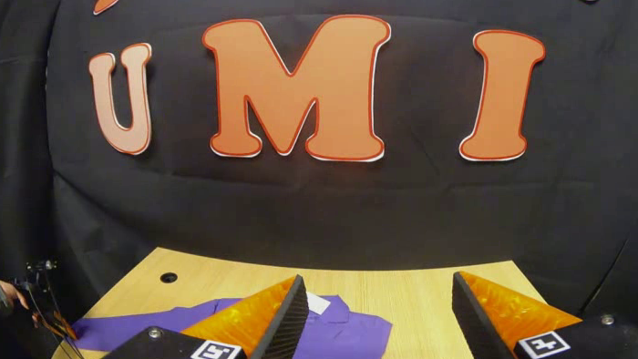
| the spot at pixel column 418, row 120 depth value | 508 millimetres |
| sensor-to-spot at pixel column 397, row 25 distance | 426 millimetres |
| deeper object, the spot at pixel column 578, row 136 vs the spot at pixel column 557, row 51 | the spot at pixel column 578, row 136 |
| camera distance difference the spot at pixel column 237, row 223 vs the spot at pixel column 483, row 141 | 194 millimetres |
| the spot at pixel column 171, row 220 depth | 741 millimetres |
| d(the spot at pixel column 237, row 223, the spot at pixel column 171, row 220) | 214 millimetres |
